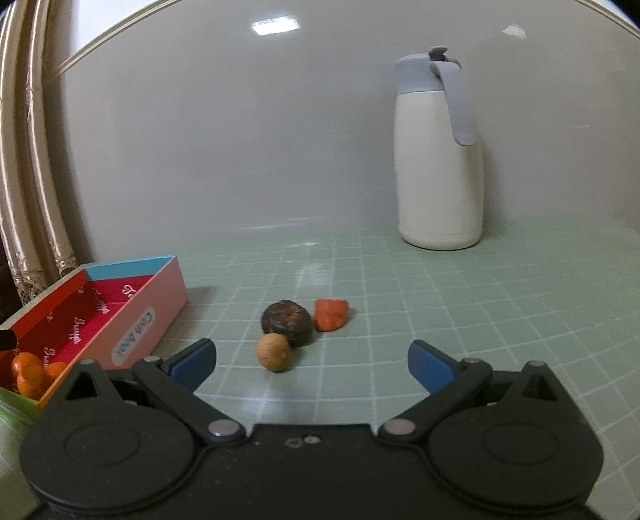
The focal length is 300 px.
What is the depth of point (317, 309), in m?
0.26
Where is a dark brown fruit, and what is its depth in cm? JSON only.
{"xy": [287, 318], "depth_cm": 23.7}
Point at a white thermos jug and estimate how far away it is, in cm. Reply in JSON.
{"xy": [439, 154], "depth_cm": 31.6}
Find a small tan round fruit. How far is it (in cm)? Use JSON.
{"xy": [274, 356], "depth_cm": 20.4}
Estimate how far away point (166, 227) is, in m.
0.56
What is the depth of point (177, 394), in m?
0.07
